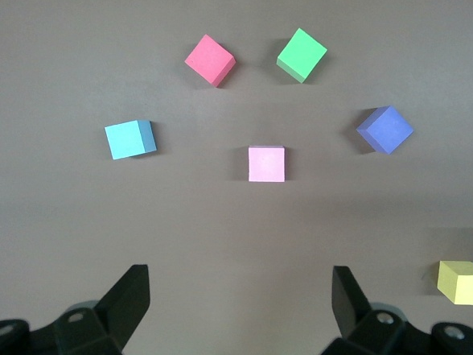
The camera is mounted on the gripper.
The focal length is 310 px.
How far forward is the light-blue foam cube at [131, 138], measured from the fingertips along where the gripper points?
Something like 15.3 inches.
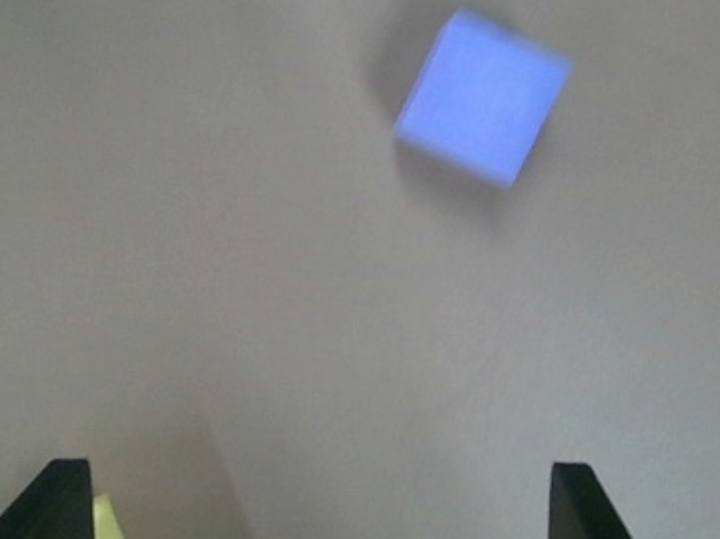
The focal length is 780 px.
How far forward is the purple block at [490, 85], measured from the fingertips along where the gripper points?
Something like 8.0 inches.
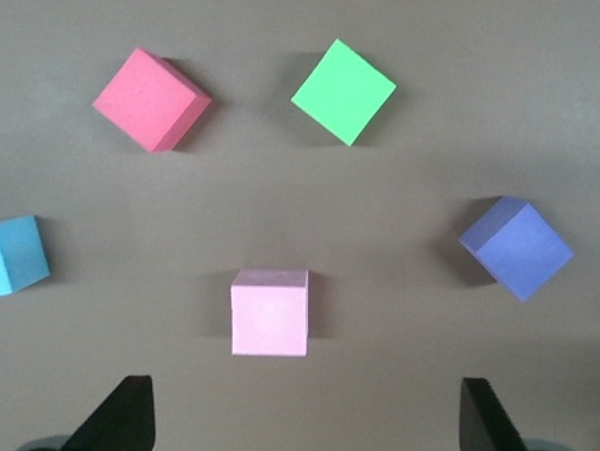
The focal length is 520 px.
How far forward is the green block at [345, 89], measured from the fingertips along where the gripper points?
Something like 10.2 inches.
